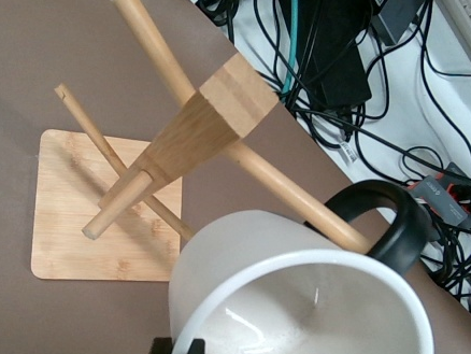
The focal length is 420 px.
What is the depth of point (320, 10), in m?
0.547
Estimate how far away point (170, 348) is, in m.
0.154
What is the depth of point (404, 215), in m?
0.155
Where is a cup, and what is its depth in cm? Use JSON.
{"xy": [303, 320], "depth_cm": 22.5}
